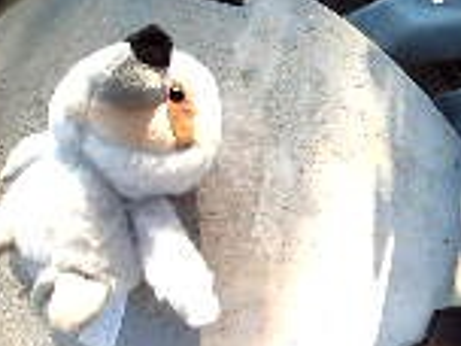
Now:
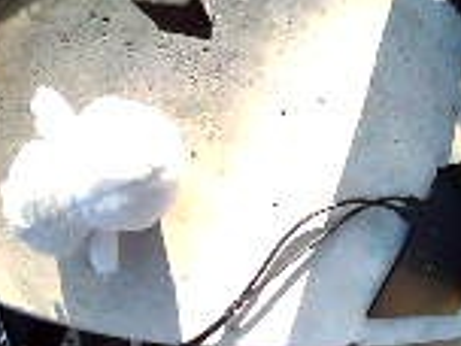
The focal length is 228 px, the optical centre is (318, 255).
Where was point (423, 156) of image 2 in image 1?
[422, 303]
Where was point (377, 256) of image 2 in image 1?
out of view
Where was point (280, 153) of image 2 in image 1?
out of view
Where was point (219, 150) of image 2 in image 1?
out of view
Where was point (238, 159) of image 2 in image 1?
out of view
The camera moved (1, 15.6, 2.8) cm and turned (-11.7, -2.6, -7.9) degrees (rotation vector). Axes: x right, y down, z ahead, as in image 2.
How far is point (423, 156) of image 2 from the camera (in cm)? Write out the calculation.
Same point in image 1: (422, 303)
Lens distortion: too large to triangulate
Depth by eye ≈ 26.7 cm
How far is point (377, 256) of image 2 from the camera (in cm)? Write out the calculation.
Same point in image 1: out of view, so can't triangulate
Depth by eye ≈ 30.8 cm
